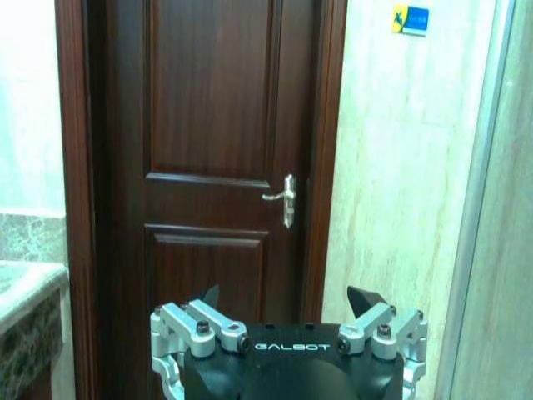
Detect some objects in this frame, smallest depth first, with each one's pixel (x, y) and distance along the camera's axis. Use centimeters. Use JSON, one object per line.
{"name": "marble countertop", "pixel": [23, 285], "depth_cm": 70.8}
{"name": "blue and yellow sign", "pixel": [407, 20], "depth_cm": 84.8}
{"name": "dark brown wooden door", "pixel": [203, 138], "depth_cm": 92.0}

